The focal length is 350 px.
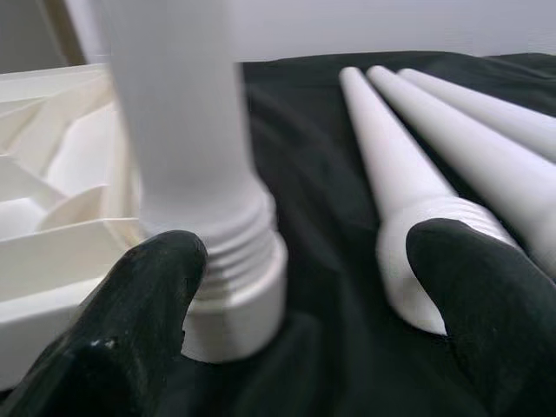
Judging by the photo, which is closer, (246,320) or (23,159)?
(246,320)

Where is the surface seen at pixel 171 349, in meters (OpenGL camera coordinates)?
(-0.023, -0.032, -0.075)

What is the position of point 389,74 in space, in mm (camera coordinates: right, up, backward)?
(133, 153, -421)

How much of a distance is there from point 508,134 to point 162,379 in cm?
28.5

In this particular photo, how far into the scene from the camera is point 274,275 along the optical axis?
128 mm

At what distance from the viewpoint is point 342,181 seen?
261mm

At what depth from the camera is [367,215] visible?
0.221 meters

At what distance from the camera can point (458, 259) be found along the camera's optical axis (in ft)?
0.254

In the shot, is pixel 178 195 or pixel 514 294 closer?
pixel 514 294

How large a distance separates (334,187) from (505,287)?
193mm

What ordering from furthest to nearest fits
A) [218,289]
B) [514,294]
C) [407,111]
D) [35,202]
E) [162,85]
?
[407,111], [35,202], [218,289], [162,85], [514,294]

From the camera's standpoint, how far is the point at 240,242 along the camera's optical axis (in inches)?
4.43

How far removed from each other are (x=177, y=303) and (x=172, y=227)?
0.116 feet

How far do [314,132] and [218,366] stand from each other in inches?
9.67

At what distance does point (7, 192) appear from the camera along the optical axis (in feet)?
0.715

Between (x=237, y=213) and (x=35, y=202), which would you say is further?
(x=35, y=202)

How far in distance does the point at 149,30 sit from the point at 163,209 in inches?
1.99

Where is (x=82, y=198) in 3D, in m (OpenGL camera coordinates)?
(-0.111, 0.002, -0.196)

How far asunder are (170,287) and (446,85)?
358 mm

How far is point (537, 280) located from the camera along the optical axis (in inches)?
2.49

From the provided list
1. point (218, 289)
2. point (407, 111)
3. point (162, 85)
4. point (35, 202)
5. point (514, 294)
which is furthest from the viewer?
point (407, 111)

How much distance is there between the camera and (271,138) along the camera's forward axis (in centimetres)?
33.6

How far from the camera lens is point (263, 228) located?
120 mm
